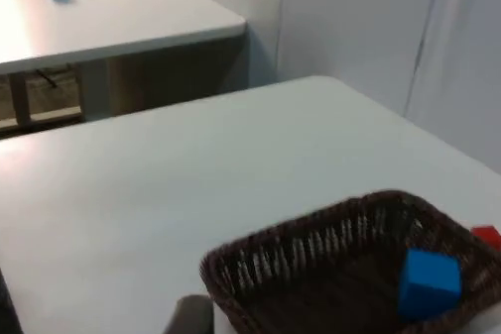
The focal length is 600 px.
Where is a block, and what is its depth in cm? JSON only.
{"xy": [429, 284], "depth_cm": 59.6}
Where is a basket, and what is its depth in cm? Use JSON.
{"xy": [295, 240], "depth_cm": 66.6}
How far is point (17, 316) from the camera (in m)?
0.626
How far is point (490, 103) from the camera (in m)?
0.881
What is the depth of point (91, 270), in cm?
68.8
